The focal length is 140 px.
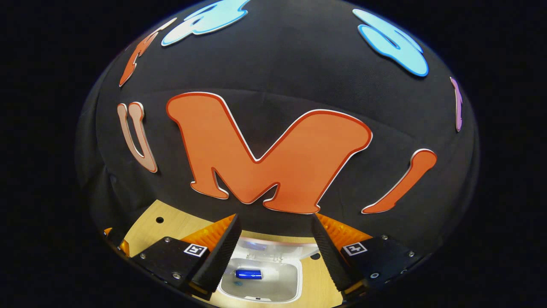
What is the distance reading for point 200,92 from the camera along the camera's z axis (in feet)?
0.551

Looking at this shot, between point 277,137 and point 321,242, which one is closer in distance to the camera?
point 321,242

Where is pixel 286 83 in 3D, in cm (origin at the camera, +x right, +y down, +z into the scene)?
(1.6, -11.4, 16.1)

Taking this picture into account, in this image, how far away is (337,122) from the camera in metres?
0.175

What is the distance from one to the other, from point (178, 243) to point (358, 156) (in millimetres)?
278

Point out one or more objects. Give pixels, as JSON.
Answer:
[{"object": "blue pop can", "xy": [248, 273]}]

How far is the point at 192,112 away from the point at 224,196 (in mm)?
227

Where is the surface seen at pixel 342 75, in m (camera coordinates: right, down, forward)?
(0.097, -0.133, 0.143)

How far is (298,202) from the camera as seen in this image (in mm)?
286

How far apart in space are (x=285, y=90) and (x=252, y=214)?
1.191ft

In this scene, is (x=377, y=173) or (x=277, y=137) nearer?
(x=277, y=137)

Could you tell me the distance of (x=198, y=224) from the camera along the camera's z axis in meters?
0.488

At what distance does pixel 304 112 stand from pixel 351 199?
0.895ft

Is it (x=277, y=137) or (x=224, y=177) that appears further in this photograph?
(x=224, y=177)

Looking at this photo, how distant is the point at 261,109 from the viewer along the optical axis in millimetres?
184

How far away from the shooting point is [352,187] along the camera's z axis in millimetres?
267

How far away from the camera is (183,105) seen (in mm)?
174

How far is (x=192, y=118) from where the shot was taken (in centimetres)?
18.9
